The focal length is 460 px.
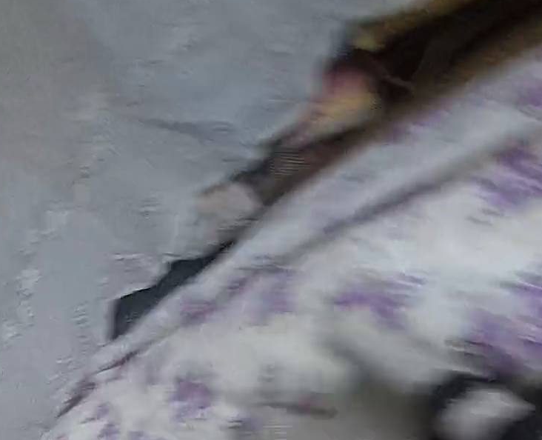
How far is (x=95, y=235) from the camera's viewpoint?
56.0 cm

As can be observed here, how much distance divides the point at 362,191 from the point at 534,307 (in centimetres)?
12.7

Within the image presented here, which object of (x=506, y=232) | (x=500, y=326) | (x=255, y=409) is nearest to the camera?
(x=500, y=326)

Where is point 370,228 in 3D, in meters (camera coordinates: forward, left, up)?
(0.243, -0.053, -0.004)

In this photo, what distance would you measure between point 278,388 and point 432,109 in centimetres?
21.9

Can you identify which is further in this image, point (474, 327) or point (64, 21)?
point (64, 21)

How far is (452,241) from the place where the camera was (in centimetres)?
19.7

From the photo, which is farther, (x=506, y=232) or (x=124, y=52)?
(x=124, y=52)

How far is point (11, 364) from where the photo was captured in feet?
2.170

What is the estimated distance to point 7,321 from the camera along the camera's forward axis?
2.052 ft

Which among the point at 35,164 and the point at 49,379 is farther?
the point at 49,379

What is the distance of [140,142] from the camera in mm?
481

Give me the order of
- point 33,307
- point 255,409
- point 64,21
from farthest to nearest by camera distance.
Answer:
point 33,307 > point 64,21 > point 255,409

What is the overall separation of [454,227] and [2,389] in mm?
805

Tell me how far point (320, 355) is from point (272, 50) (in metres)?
0.288

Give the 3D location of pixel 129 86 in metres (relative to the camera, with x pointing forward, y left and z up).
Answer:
(0.451, 0.151, 0.144)

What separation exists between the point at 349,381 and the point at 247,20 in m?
0.328

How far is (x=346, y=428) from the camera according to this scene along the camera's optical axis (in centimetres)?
18.3

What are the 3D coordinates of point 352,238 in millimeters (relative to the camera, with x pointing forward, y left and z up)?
(248, -45, -10)

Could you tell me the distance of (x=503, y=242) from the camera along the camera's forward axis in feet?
0.580

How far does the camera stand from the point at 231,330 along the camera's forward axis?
30.1cm

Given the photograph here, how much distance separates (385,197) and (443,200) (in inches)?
1.44

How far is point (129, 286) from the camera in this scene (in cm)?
58.5
